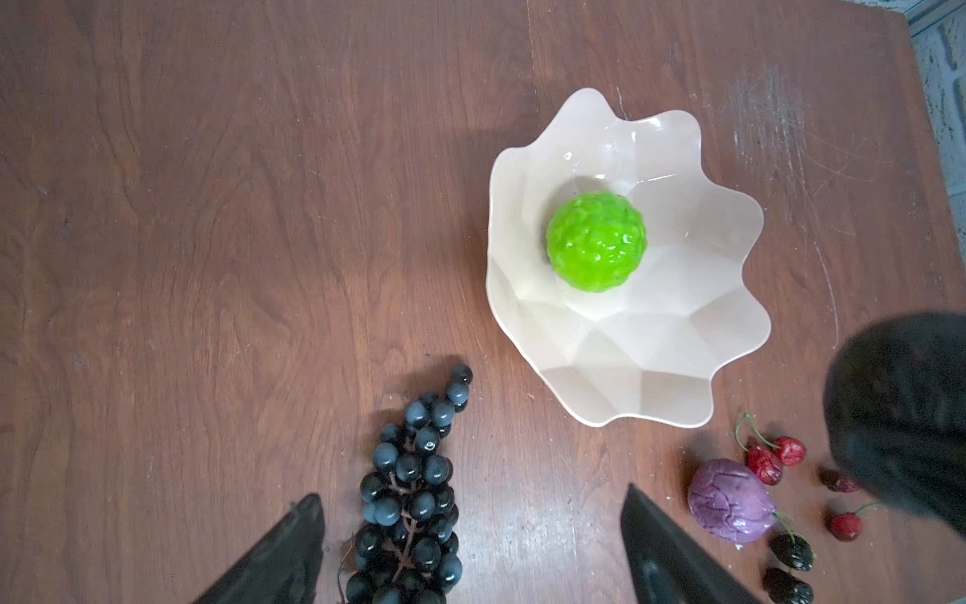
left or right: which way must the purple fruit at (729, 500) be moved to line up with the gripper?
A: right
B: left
B
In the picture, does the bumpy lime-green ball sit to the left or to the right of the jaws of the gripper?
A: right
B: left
A
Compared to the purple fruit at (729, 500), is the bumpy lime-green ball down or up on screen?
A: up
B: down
A
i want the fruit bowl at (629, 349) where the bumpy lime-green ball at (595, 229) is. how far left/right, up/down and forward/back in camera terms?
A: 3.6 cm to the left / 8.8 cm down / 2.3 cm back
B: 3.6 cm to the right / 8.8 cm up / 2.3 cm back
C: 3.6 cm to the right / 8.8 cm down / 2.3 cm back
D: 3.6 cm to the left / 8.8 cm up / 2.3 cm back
D
